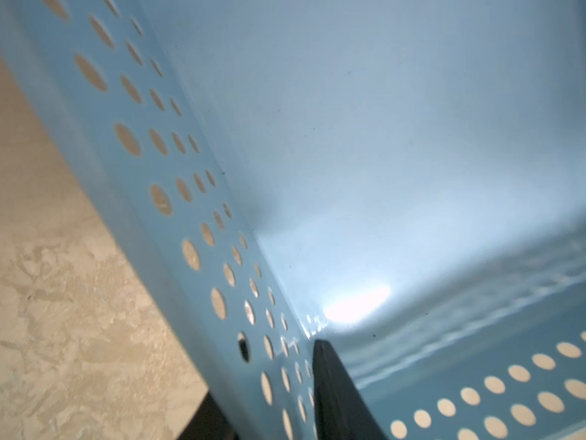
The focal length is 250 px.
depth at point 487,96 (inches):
4.8
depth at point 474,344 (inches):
6.3
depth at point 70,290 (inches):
5.1
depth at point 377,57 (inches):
4.4
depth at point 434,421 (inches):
6.0
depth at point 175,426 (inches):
6.1
